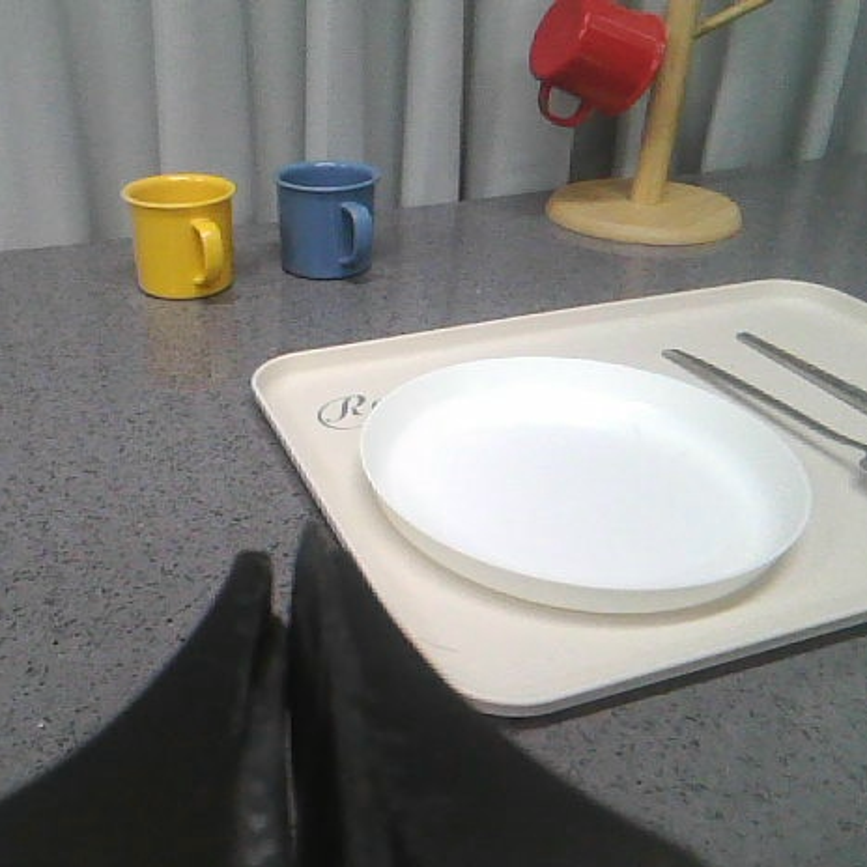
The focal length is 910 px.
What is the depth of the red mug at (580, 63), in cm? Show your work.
Actual size ≈ 9.0 cm
Edge pixels: (531, 63), (660, 63)
Size in the image = 660 - 531 = 129 px
Distance = focal length * actual size / size in the image = 910 * 9.0 / 129 = 63.5 cm
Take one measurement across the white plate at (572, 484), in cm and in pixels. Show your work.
Actual size ≈ 17.7 cm
Edge pixels: (361, 451), (806, 519)
Size in the image = sqrt((806 - 361)^2 + (519 - 451)^2) = 450 px
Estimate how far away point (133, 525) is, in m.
0.393
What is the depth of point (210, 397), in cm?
49.7
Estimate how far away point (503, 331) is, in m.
0.548
